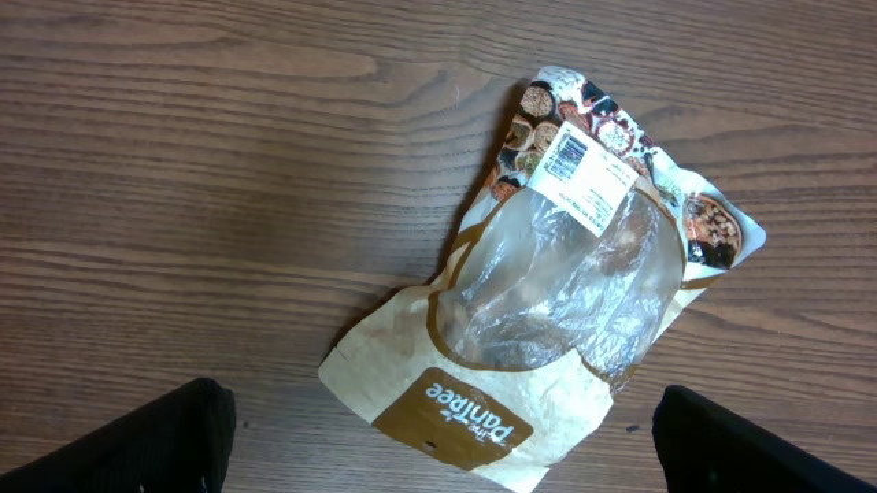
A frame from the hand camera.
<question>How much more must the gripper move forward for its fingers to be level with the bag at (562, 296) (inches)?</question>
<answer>The bag at (562, 296) is 4.6 inches ahead.</answer>
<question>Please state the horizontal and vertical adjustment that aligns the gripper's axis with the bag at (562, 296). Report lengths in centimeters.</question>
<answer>Move the gripper 6.1 centimeters to the right and 4.6 centimeters down.</answer>
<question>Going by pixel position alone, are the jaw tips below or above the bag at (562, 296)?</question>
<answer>In the shot, the jaw tips are below the bag at (562, 296).</answer>
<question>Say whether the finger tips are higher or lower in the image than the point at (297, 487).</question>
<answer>The finger tips are higher in the image.</answer>
